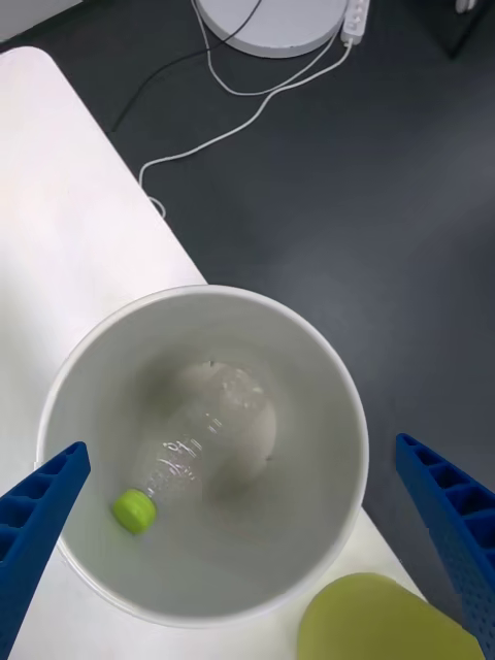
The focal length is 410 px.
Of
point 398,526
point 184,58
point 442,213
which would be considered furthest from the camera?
point 184,58

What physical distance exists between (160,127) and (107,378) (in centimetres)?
132.9

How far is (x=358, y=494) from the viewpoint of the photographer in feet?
0.825

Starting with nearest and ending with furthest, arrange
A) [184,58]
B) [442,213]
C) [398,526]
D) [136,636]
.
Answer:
[136,636]
[398,526]
[442,213]
[184,58]

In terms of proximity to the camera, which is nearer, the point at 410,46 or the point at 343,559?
the point at 343,559

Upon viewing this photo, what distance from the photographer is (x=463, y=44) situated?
4.789ft

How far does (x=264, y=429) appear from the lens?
47.1 centimetres

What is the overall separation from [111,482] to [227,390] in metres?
0.160

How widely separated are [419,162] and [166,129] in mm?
886

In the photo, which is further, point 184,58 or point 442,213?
point 184,58

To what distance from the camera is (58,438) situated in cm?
26.0

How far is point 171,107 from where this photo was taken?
1.414 meters

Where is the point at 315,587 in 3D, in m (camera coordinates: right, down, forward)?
(0.081, 0.287, 0.453)

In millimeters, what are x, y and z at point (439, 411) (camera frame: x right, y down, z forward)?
(602, 241, 1235)

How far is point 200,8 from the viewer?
1.455 meters

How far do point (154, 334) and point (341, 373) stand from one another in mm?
148

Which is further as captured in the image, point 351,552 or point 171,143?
point 171,143

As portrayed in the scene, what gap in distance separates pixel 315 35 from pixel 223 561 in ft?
5.592

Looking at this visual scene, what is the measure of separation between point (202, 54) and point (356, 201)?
78.6 centimetres

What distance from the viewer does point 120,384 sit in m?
0.347

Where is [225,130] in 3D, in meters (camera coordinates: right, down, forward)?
(-0.062, -0.706, 1.403)

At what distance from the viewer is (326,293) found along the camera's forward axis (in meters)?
1.300

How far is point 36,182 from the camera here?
0.522 metres
